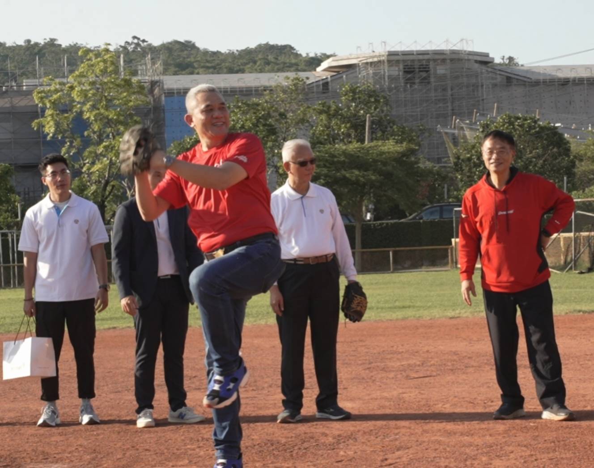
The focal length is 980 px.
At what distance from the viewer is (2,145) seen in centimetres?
6738

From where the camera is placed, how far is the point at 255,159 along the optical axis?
200 inches

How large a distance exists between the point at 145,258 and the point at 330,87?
72183 millimetres

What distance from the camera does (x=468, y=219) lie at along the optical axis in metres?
7.48

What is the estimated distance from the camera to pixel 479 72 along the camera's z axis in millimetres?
78438

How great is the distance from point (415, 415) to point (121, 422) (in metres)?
2.30

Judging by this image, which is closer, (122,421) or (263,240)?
(263,240)

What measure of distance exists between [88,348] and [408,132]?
1836 inches

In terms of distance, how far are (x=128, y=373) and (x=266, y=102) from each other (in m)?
41.5

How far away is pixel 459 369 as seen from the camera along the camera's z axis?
32.8 ft

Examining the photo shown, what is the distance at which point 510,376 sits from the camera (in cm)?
727

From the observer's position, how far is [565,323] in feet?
47.4

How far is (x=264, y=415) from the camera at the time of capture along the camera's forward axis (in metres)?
7.75

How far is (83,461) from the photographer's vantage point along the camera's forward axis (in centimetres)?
620

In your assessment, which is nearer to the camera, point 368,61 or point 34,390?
point 34,390

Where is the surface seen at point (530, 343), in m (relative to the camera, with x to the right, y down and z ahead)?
(1.73, 0.81, 7.25)

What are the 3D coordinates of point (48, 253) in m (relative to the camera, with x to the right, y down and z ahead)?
(-2.00, 0.16, 7.90)

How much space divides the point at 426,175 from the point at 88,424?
4008 centimetres

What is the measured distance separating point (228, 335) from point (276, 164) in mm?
43637

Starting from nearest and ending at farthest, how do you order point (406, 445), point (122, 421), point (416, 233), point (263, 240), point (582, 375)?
1. point (263, 240)
2. point (406, 445)
3. point (122, 421)
4. point (582, 375)
5. point (416, 233)

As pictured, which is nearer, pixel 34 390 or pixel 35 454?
pixel 35 454

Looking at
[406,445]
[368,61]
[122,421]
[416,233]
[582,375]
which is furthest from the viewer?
[368,61]

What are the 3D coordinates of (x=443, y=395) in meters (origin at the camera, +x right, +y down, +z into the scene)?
(1.25, 1.38, 8.34)
